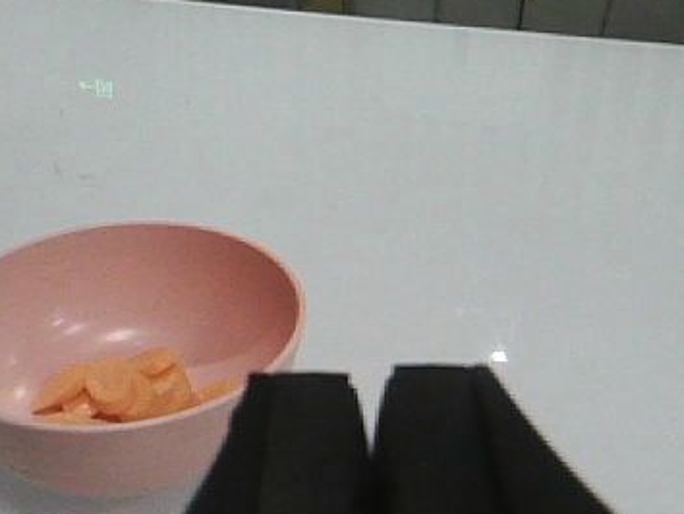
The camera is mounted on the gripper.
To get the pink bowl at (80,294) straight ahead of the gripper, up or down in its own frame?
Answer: down
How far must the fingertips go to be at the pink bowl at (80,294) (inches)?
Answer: 12.4 inches
